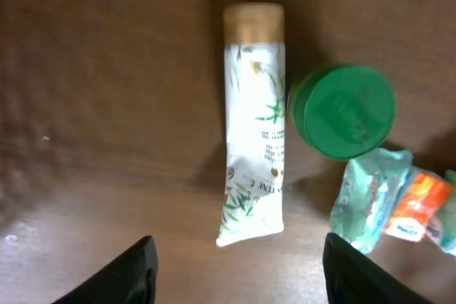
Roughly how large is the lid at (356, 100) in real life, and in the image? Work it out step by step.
Physical size ≈ 6.5 cm
Endpoints: (324, 154), (375, 70)
Apparent size = √((375 - 324)² + (154 - 70)²) = 98 px
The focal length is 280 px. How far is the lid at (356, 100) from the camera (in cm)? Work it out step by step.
Depth = focal length · physical size / apparent size = 280 · 6.5 / 98 = 18.6 cm
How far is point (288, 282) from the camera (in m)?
0.338
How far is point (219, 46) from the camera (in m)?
0.247
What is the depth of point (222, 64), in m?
0.252
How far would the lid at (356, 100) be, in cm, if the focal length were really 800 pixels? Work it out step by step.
Depth = focal length · physical size / apparent size = 800 · 6.5 / 98 = 53.1 cm
